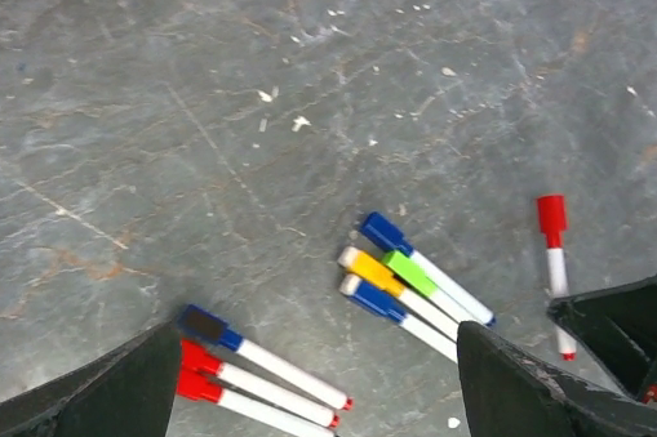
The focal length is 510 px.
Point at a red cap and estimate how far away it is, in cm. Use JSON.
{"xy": [550, 204], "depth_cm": 32.6}
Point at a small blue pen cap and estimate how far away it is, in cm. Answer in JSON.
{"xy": [374, 228], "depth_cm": 29.1}
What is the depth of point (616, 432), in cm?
7.1
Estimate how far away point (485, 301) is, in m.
0.323
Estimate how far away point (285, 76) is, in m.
0.296
